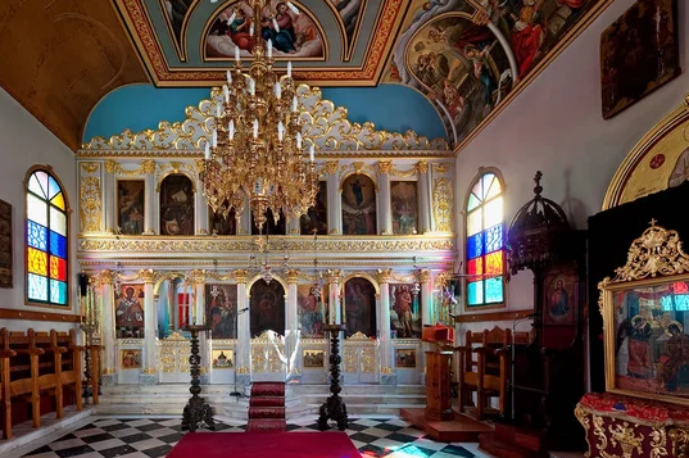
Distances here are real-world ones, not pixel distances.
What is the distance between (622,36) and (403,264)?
674 cm

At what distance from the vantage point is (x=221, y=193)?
6302 mm

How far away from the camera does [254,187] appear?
252 inches

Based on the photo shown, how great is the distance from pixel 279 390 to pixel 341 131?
6401 mm

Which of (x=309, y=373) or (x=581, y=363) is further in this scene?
(x=309, y=373)

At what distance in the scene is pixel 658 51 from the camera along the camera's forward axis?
16.9 ft

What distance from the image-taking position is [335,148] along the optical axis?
11589 millimetres

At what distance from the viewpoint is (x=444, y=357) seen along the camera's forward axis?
805 centimetres

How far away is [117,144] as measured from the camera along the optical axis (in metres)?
11.2

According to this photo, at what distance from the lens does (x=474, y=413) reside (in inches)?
341

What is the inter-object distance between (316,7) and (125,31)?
385 centimetres

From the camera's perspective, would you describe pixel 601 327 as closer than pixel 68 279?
Yes

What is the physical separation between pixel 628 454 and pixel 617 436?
0.17 m

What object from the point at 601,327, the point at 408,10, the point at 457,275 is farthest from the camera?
the point at 457,275

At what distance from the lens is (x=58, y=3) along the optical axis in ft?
26.5

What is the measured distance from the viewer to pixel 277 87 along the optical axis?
599 cm

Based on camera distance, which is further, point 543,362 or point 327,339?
point 327,339

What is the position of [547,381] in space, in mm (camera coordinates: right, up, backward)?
(2773, -2094, -6253)

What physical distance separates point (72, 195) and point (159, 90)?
3.36 m

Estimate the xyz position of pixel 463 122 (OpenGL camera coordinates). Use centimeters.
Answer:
(284, 253, -1095)

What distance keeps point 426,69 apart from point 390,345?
6650mm

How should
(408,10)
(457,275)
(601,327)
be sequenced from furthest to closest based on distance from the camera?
(457,275)
(408,10)
(601,327)

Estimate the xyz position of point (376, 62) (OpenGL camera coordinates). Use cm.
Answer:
(74, 389, -1068)
